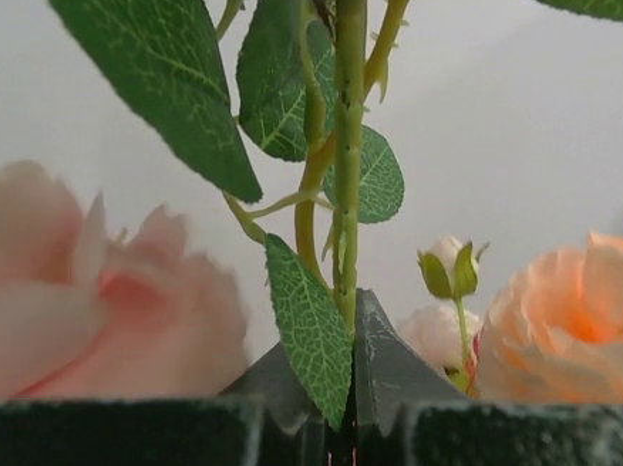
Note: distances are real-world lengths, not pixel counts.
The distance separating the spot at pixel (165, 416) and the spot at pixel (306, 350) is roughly 5.2 centimetres.
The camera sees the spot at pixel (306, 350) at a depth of 8.5 centimetres.
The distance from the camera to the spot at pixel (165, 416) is 3.4 centimetres.
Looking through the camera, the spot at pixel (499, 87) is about 42.9 centimetres away.
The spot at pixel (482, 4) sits 41.7 centimetres from the camera.
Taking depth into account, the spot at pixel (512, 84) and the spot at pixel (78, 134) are 32.3 centimetres apart.
